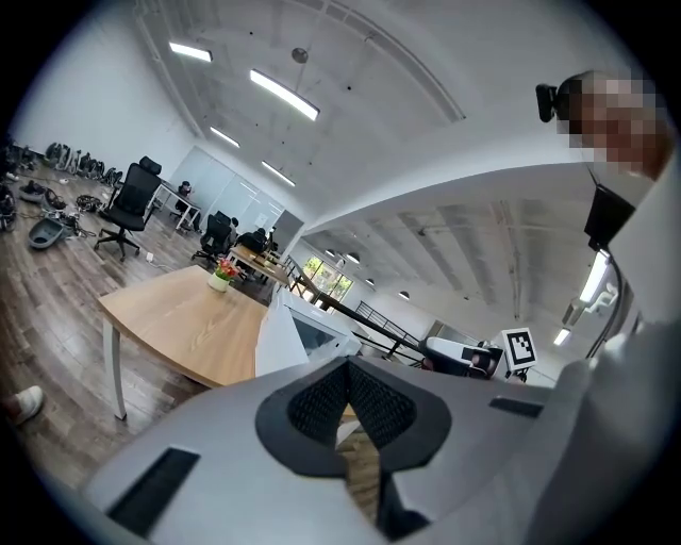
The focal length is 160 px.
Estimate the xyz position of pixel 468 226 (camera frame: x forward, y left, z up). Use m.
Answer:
(2.691, -2.548, 0.997)

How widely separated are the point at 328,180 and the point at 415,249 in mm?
3403

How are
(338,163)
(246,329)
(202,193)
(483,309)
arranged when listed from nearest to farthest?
(246,329) → (338,163) → (202,193) → (483,309)

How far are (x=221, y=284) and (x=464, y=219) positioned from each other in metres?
3.870

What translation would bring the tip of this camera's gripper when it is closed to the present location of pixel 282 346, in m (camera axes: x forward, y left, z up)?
(0.322, 0.182, -0.154)

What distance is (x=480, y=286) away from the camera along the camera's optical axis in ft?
13.413

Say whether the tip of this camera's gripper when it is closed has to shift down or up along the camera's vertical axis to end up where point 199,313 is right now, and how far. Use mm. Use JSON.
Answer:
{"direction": "down", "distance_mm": 110}

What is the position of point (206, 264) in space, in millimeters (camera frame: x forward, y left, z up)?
(2630, 2672, 216)

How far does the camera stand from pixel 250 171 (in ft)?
14.289

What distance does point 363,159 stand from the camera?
287.1 centimetres

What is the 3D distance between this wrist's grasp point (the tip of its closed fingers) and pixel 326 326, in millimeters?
633

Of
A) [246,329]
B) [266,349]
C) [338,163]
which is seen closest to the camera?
[266,349]

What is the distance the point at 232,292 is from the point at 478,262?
4887 mm

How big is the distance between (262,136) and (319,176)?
215.8 centimetres

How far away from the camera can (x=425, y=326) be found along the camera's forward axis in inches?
249.71

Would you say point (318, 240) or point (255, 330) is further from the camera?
point (318, 240)

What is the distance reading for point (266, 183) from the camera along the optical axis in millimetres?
4680

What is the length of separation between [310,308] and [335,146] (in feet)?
11.892

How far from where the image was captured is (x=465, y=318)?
525.1 centimetres

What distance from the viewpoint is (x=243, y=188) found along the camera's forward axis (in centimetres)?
440.4

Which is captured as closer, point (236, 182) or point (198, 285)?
point (198, 285)

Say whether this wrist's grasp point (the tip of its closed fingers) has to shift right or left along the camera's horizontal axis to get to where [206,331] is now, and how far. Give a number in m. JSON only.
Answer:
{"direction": "left", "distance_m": 0.535}

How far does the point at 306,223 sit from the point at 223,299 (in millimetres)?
5283

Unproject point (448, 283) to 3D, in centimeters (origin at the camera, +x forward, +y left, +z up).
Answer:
(529.5, -389.4, -30.3)

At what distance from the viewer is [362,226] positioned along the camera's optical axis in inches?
216.76

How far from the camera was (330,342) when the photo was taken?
30.30 inches
